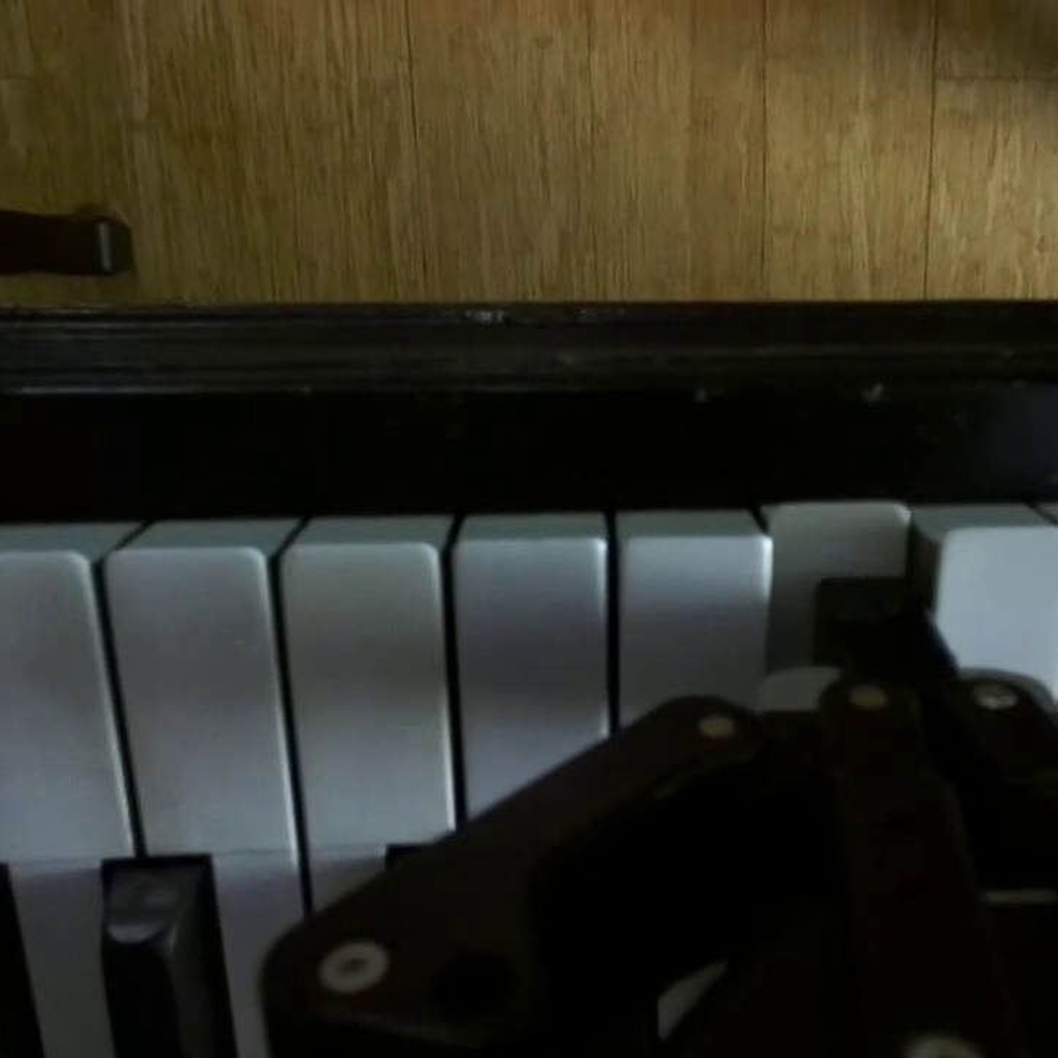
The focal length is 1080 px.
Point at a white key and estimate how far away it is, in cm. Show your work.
Position in the image: (529, 556)
Endpoints: (459, 665), (608, 662)
Apparent size = √((608 - 459)² + (665 - 662)²) = 149 px
True size ≈ 2.1 cm
Distance = focal length · true size / apparent size = 1080 · 2.1 / 149 = 15.2 cm
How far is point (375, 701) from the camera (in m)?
0.156
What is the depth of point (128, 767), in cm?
15.6
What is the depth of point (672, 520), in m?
0.161
